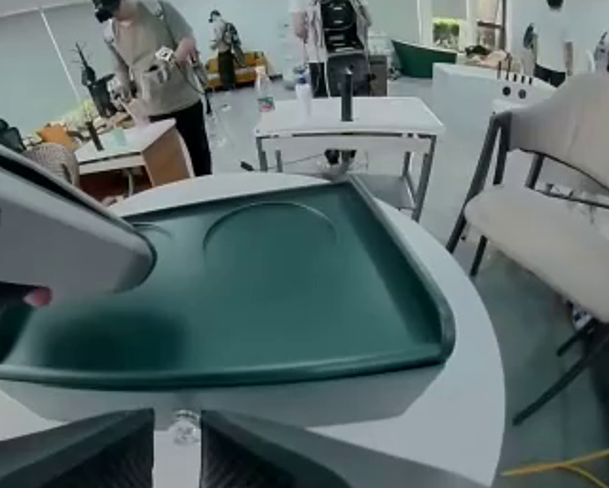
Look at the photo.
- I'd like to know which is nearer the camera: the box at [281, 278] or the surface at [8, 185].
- The surface at [8, 185]
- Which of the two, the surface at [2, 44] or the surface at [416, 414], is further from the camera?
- The surface at [2, 44]
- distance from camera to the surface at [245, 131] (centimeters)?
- 360.8cm
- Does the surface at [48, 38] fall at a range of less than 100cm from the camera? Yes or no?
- No
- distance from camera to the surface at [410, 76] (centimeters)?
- 566.6cm
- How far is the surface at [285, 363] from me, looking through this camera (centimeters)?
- 11.9cm
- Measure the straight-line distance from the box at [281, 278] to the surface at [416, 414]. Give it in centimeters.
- 12.4cm
